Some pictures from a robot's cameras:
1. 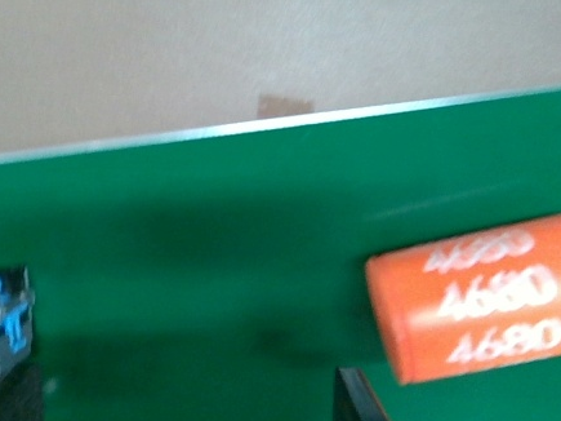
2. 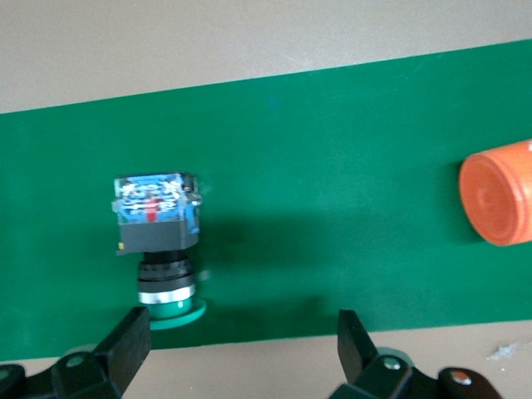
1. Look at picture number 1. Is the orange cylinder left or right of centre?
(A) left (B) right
B
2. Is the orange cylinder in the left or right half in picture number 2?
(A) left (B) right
B
